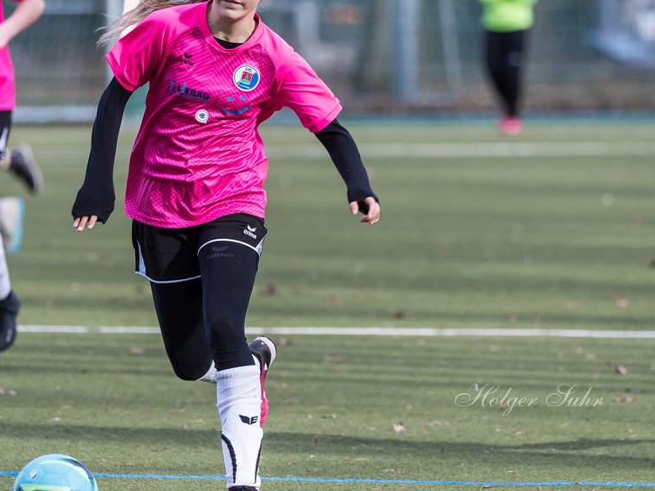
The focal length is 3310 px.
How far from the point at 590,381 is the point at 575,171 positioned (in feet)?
62.1

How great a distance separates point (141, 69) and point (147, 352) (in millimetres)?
5502

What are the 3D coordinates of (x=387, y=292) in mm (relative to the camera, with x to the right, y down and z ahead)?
(354, 277, 19471)

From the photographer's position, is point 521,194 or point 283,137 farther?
point 283,137

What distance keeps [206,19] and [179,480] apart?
1.54 m

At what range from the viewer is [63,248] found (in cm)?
2323

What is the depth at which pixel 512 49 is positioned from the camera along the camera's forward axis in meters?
41.4

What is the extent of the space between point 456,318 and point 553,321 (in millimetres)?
538

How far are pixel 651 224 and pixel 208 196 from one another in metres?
15.3

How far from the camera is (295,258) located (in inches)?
873

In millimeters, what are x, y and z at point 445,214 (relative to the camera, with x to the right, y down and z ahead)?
(954, -247, 26826)

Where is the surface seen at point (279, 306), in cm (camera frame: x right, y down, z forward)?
(-27, 34, 1850)

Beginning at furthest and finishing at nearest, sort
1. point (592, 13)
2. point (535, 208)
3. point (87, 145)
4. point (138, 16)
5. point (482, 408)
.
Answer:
1. point (592, 13)
2. point (87, 145)
3. point (535, 208)
4. point (482, 408)
5. point (138, 16)

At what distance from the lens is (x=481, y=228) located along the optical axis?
986 inches

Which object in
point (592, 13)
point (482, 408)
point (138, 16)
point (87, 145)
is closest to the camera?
point (138, 16)

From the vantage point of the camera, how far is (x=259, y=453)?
9880 millimetres

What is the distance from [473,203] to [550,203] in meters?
0.67

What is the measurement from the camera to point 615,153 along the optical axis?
37266 mm

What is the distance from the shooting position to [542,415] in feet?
43.0

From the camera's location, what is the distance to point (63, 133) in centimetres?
4563

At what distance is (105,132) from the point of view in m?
10.2

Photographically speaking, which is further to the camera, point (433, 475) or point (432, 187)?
point (432, 187)

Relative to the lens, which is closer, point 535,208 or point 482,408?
point 482,408
